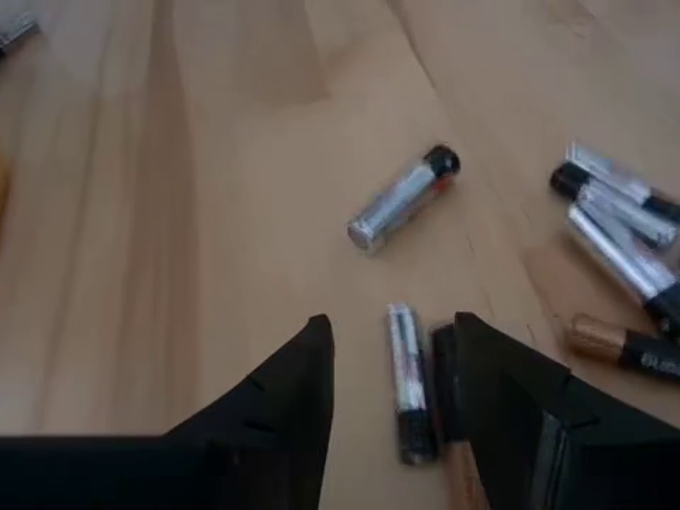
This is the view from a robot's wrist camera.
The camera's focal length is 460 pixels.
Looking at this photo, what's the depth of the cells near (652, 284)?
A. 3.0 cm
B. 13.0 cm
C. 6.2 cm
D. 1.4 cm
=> B
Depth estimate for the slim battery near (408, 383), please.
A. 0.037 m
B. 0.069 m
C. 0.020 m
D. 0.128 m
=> D
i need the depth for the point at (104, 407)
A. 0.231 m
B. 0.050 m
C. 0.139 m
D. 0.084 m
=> C
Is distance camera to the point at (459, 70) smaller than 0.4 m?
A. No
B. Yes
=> B
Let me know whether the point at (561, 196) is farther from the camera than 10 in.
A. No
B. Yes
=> A
